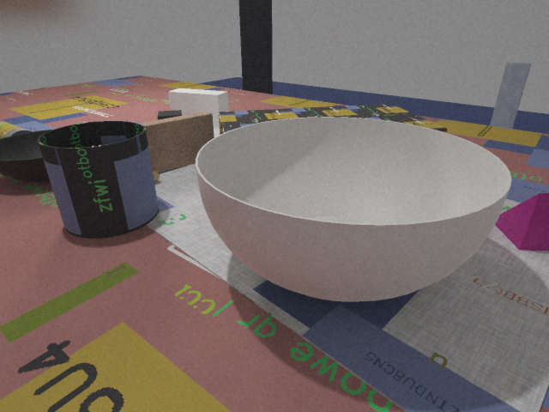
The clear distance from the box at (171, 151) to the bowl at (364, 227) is 16.3 centimeters.
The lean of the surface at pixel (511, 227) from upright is 0°.
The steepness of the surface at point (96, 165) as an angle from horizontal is 90°.
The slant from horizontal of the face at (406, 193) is 56°.
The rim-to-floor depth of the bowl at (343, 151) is 8.2 centimeters.
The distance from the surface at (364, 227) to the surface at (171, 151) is 34.7 centimeters.
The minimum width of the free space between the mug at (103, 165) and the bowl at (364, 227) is 7.5 centimeters.
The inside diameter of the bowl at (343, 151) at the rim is 20.0 centimeters.
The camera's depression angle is 27°.
